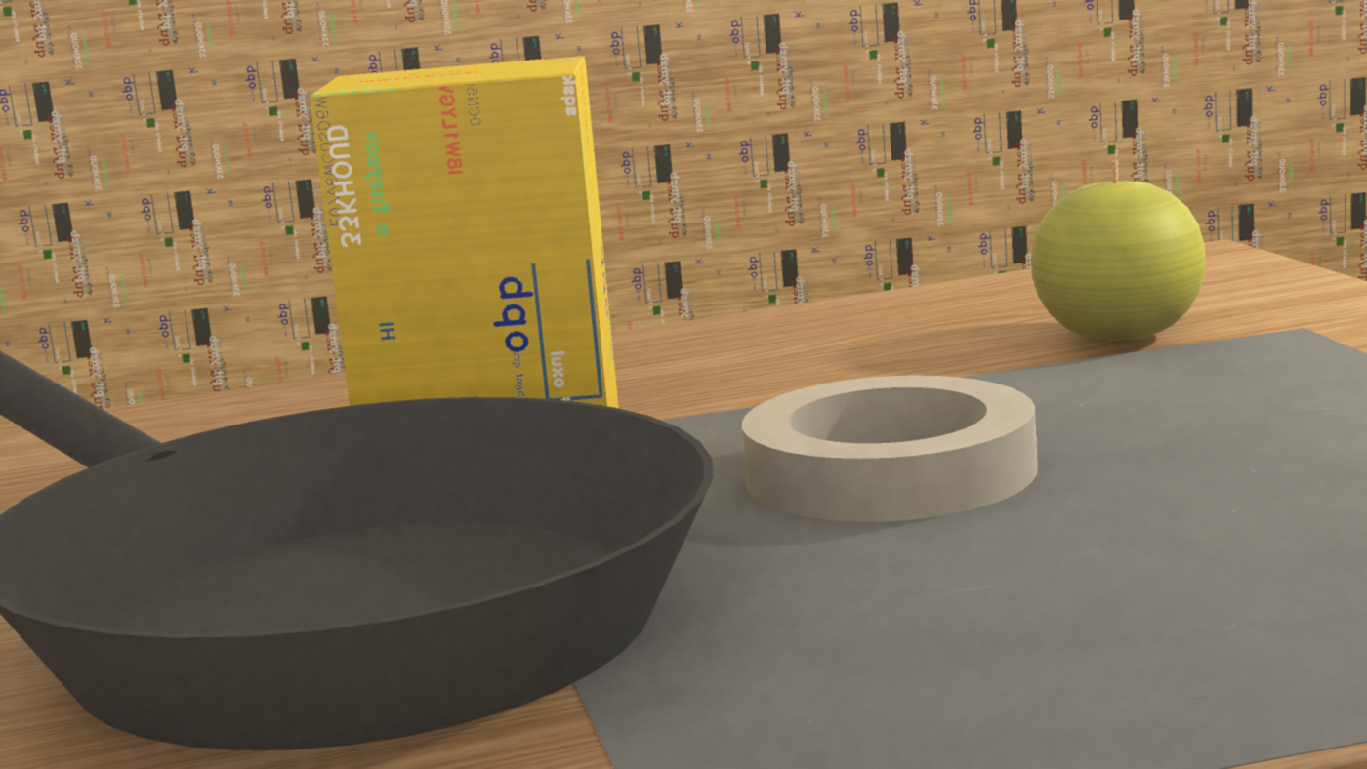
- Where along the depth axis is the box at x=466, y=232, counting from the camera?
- 0.81 metres
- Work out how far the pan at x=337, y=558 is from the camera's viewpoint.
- 0.76 metres
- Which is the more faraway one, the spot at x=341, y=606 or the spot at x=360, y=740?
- The spot at x=341, y=606
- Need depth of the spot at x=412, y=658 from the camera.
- 0.59 metres
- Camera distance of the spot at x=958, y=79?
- 3.91 metres
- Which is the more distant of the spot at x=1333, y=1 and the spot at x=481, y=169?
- The spot at x=1333, y=1
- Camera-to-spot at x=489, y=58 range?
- 3.83 metres
